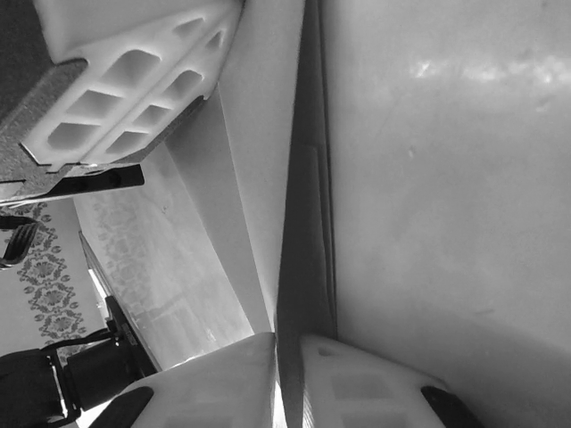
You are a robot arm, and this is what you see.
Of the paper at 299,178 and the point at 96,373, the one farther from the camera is the point at 96,373.
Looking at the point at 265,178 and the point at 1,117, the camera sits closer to the point at 1,117.
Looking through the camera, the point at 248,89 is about eight centimetres away.
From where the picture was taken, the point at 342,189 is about seven centimetres away.
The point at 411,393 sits six centimetres from the camera.
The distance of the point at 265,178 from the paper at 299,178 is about one centimetre.
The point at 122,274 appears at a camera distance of thirty-four centimetres.
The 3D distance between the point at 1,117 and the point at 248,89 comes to five centimetres.
